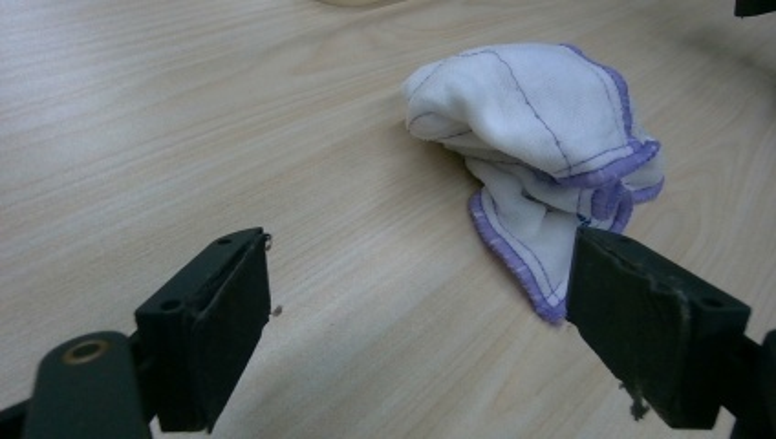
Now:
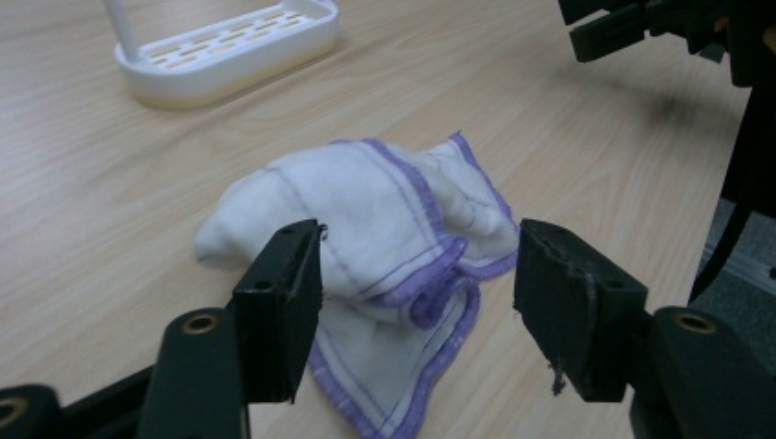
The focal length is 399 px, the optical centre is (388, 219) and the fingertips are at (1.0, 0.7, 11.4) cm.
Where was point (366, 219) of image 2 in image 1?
[575, 107]
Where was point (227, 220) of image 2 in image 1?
[456, 81]
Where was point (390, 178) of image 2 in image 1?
[597, 75]
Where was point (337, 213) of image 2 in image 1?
[550, 97]
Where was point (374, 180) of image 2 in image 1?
[583, 74]
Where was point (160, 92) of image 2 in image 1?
out of view
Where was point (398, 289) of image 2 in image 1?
[603, 170]
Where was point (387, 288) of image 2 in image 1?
[594, 166]
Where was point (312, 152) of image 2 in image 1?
[515, 45]
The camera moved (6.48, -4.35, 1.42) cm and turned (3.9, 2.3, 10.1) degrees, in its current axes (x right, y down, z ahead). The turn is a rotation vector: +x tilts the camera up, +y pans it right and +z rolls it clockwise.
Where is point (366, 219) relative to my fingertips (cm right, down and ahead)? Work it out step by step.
Match in image 1: (575, 107)
Lens distortion: small
Without the rotation = (575, 107) rotated by (-3.9, -2.3, -10.1) degrees = (533, 109)
Parallax in x = 533 - 366 = 167 px
Pixels from centre = 533 - 388 = 145 px
Depth = (focal length * move right - pixels from centre * move ahead) / parallax = (399 * 6.48 - 145 * 1.42) / 167 = (2585.52 - 205.9) / 167 = 2379.62 / 167 = 14.2 cm
Right of the camera = (x - centre x) * depth / focal length = (366 - 388) * 14.2 / 399 = -0.8 cm
Down from the camera = (y - centre y) * depth / focal length = (219 - 219) * 14.2 / 399 = 0.0 cm
From the fingertips = (right, down, depth) - fingertips = (-0.8, 0.0, 14.2) - (1.0, 0.7, 11.4) = (-1.8, -0.7, 2.8) cm
Between the fingers? no
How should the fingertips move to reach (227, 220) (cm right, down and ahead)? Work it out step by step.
Match in image 1: (456, 81)
Lens distortion: small
Without the rotation = (456, 81) rotated by (-3.9, -2.3, -10.1) degrees = (416, 103)
Parallax in x = 416 - 227 = 189 px
Pixels from centre = 416 - 388 = 28 px
Depth = (focal length * move right - pixels from centre * move ahead) / parallax = (399 * 6.48 - 28 * 1.42) / 189 = (2585.52 - 39.76) / 189 = 2545.76 / 189 = 13.5 cm
Right of the camera = (x - centre x) * depth / focal length = (227 - 388) * 13.5 / 399 = -5.4 cm
Down from the camera = (y - centre y) * depth / focal length = (220 - 219) * 13.5 / 399 = 0.0 cm
From the fingertips = (right, down, depth) - fingertips = (-5.4, 0.0, 13.5) - (1.0, 0.7, 11.4) = (-6.4, -0.7, 2.1) cm
Between the fingers? no
